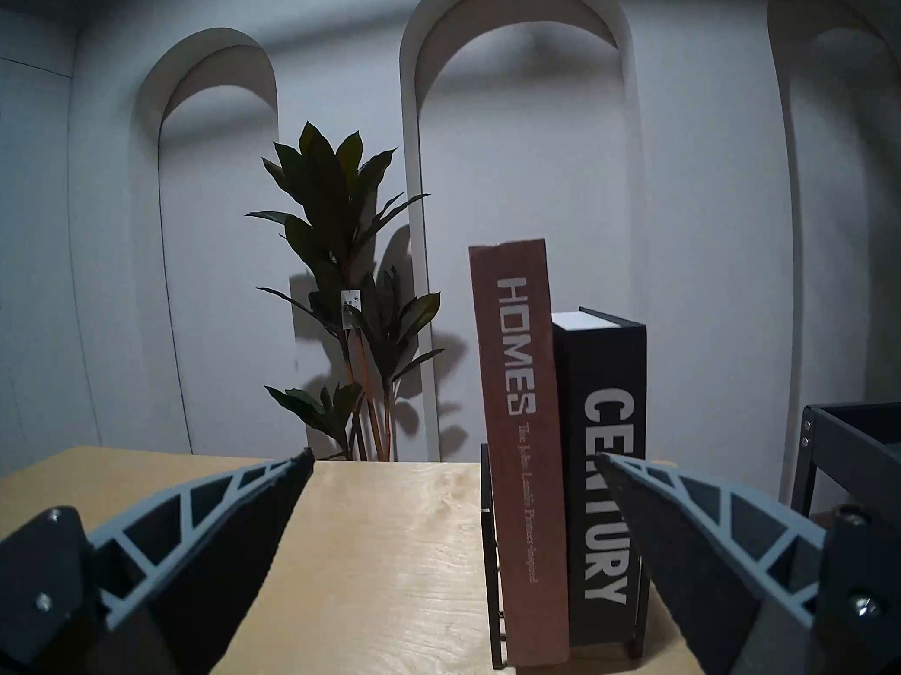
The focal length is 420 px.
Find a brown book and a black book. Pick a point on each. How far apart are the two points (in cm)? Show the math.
Brown book: at (508, 272), depth ≈ 21.8 cm
Black book: at (596, 346), depth ≈ 23.3 cm
Difference across the image ≈ 6.5 cm
Depth difference = 23.3 − 21.8 = 1.5 cm
Distance = √(difference across the image² + depth difference²) = √(6.5² + 1.5²) = 6.7 cm
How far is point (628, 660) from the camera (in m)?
0.282
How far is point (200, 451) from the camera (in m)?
1.988
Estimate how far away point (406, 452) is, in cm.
158.9
